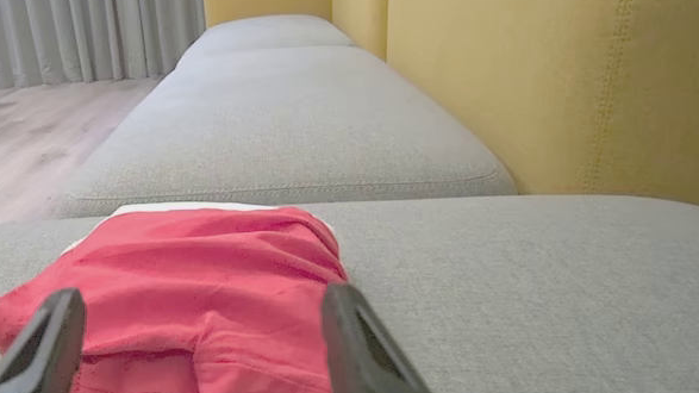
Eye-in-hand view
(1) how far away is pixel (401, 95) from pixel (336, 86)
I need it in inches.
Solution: 4.6 in
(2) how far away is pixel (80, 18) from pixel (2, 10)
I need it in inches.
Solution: 19.9 in
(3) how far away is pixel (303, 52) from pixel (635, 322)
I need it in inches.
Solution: 48.0 in
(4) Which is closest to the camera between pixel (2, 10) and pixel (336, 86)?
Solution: pixel (336, 86)
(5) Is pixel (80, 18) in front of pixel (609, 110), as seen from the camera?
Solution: no
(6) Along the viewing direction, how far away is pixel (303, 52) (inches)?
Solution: 57.6 in
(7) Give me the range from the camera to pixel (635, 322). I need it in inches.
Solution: 13.6 in
